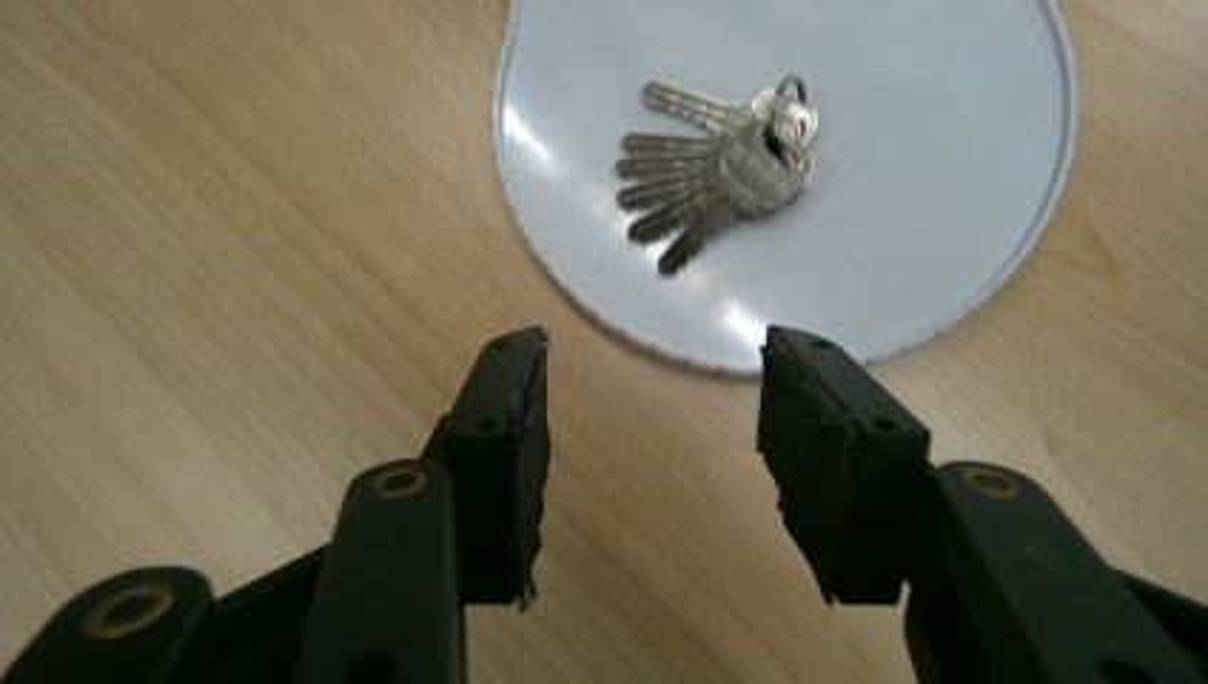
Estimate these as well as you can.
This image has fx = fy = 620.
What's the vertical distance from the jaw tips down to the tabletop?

7.6 cm.

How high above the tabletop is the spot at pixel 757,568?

0.0 cm.

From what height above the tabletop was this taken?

18.9 cm.

